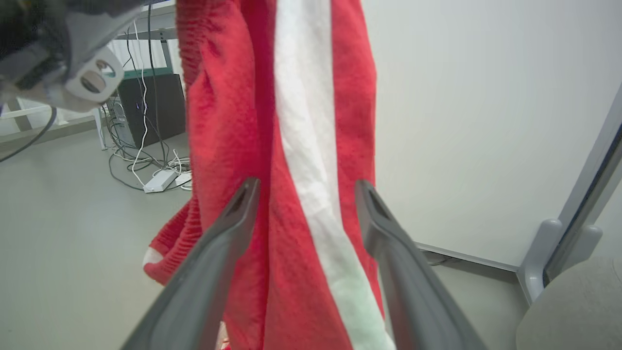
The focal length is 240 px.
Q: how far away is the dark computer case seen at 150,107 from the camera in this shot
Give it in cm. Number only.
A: 148.5
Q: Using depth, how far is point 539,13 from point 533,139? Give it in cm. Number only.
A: 24.5
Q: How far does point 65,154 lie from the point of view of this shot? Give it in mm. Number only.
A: 1575
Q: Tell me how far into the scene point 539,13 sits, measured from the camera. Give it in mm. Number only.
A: 406
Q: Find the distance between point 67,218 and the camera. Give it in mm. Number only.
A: 941
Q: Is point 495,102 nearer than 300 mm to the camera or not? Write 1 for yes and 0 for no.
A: 0
